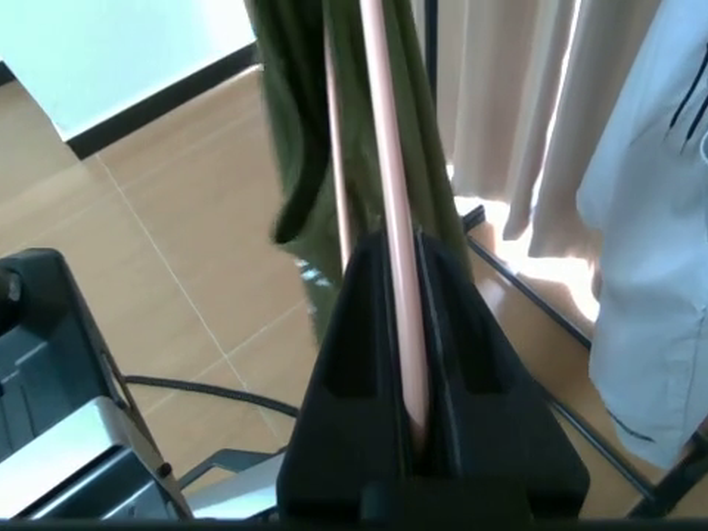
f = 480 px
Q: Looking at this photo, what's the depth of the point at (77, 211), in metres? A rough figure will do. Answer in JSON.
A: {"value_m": 1.68}
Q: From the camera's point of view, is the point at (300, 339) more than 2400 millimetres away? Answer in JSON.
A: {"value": false}
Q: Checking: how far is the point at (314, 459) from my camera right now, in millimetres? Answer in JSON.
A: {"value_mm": 76}
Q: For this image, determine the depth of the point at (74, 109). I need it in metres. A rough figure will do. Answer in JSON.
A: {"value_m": 1.78}
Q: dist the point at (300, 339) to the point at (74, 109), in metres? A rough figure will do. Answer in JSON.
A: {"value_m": 1.29}
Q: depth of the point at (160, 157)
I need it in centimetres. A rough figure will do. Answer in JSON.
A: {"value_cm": 176}
